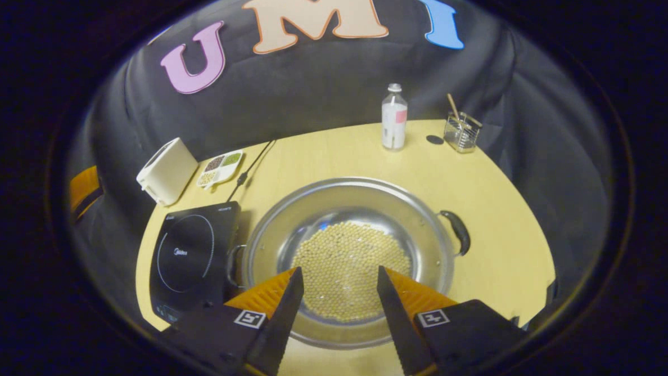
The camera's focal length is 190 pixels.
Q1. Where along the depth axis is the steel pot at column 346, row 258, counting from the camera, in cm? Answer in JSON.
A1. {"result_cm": 26.9}

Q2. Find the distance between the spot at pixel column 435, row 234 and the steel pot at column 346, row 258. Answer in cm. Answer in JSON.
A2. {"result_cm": 14.5}

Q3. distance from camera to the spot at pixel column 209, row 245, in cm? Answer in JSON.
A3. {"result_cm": 24.9}

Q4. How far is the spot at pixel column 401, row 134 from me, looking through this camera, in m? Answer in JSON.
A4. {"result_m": 0.412}

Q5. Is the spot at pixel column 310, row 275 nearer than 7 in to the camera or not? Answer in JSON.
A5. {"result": false}

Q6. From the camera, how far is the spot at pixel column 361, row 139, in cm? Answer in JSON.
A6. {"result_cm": 51.4}

